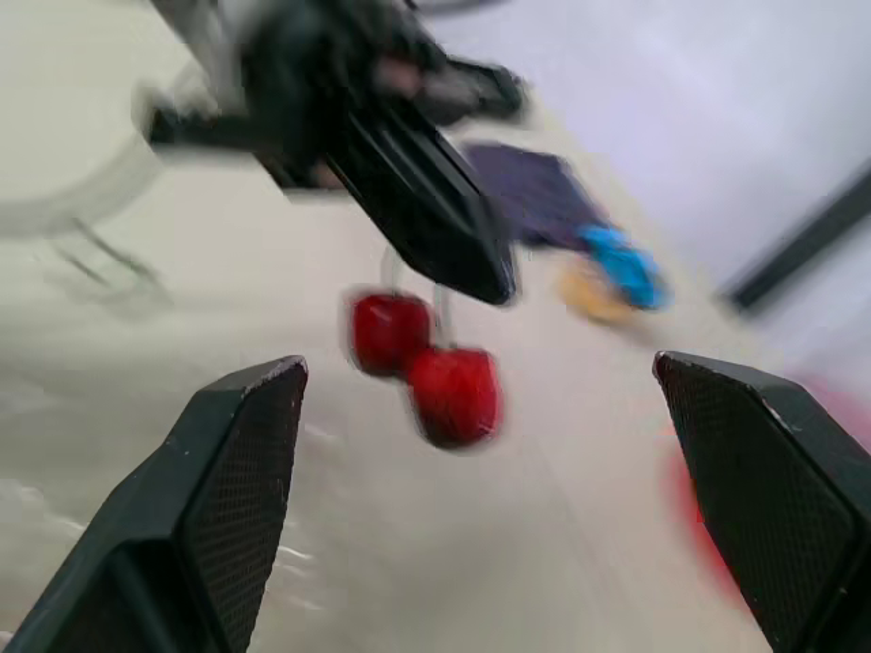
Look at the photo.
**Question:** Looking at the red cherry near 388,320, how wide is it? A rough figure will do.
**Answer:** About 2 cm.

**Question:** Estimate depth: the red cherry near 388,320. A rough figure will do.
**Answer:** About 15 cm.

